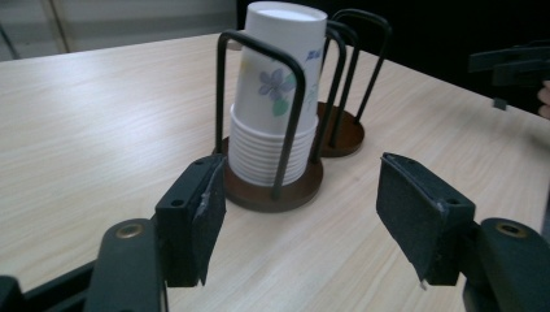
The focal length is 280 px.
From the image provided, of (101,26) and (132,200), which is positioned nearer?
(132,200)

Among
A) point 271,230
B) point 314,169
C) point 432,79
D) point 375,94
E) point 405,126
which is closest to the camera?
point 271,230

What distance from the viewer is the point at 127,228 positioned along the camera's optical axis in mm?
67

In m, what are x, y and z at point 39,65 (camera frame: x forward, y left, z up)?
(0.383, 0.323, 0.123)

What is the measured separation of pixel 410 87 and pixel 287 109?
0.375 m

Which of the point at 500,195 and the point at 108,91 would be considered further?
the point at 108,91

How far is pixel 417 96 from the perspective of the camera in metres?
0.463

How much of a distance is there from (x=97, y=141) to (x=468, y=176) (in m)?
0.391

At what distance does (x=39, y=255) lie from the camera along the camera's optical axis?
0.181 m

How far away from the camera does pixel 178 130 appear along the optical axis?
1.002ft

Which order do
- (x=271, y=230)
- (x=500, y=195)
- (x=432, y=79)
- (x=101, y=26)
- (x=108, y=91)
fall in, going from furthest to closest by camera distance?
(x=101, y=26) → (x=432, y=79) → (x=108, y=91) → (x=500, y=195) → (x=271, y=230)

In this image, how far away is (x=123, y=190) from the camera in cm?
23.1

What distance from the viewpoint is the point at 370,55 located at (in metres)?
0.609

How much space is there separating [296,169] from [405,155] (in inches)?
6.12

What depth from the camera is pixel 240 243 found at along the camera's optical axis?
0.205 meters

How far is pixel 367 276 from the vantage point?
197 mm

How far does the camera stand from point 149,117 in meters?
0.318

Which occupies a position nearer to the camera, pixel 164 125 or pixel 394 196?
pixel 394 196

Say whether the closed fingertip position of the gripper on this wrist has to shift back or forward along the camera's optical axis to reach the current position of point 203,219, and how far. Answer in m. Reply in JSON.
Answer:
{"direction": "back", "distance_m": 0.036}

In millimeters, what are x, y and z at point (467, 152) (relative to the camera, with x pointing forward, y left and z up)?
(345, -240, 3)

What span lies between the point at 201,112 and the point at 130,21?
1.362 m

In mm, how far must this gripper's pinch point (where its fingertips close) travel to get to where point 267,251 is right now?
111

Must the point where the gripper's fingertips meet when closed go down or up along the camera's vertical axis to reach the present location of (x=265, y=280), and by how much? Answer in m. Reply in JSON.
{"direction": "down", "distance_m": 0.076}

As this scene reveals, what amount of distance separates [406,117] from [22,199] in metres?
0.433

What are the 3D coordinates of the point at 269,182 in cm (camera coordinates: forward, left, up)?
(24.1, 0.4, -2.3)

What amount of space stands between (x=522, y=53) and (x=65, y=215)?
0.510m

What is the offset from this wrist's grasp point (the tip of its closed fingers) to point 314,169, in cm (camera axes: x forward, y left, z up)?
(15.2, -2.8, -0.7)
